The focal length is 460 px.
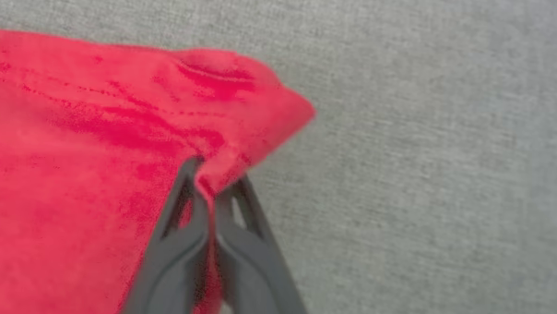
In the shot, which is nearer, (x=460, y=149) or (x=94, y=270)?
(x=94, y=270)

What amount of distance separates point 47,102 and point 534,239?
0.633 feet

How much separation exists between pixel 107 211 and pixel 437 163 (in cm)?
12.7

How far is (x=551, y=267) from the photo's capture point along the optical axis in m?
0.188

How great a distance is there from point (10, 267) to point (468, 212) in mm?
168

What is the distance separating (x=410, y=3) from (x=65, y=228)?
0.553 feet

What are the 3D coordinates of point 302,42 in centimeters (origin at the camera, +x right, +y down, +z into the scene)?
(0.9, -4.7, 18.8)

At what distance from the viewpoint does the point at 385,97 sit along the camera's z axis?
0.620 feet

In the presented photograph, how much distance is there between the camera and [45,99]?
0.514 ft

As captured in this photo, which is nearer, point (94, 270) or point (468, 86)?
point (94, 270)

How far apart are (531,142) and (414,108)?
1.97 inches

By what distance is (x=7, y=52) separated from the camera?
0.156 metres

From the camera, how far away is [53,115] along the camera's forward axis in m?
0.156

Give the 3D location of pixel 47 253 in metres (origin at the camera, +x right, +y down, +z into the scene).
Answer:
(-0.078, 0.033, 0.143)

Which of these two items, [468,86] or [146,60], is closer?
[146,60]

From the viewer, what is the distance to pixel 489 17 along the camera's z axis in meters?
0.210

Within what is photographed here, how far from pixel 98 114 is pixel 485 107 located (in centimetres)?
15.5

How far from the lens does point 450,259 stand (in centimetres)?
18.0

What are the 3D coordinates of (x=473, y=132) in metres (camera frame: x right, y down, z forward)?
(0.077, -0.010, 0.194)

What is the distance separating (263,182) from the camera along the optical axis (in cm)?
17.1

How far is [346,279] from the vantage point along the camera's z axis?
17.0 cm
